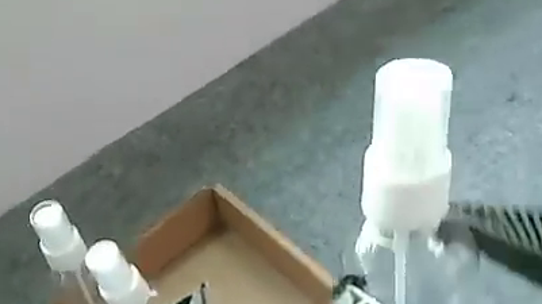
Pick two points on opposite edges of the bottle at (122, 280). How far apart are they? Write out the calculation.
True size ≈ 2.2 cm
Edge pixels: (99, 294), (138, 272)
Size in pixels = √((138 − 99)² + (294 − 272)²) = 45 px
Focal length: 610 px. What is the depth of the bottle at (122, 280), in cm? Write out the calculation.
Depth = focal length × true size / size in pixels = 610 × 2.2 / 45 = 29.8 cm
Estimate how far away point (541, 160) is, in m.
0.44
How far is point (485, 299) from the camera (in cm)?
38.6
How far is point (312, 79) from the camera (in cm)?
55.9
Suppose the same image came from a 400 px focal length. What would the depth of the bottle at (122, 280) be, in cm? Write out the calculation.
Depth = focal length × true size / size in pixels = 400 × 2.2 / 45 = 19.6 cm
